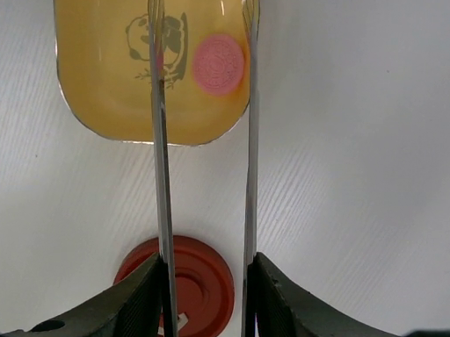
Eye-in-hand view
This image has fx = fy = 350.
The gap from the gripper tips to the yellow dish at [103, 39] is around 21.2 cm.
In the gripper's forward direction, the gap from the tips to the red lid at [204, 278] measures 7.6 cm.
I need to move sideways to line up with the red lid at [204, 278], and the move is 0.6 cm left.
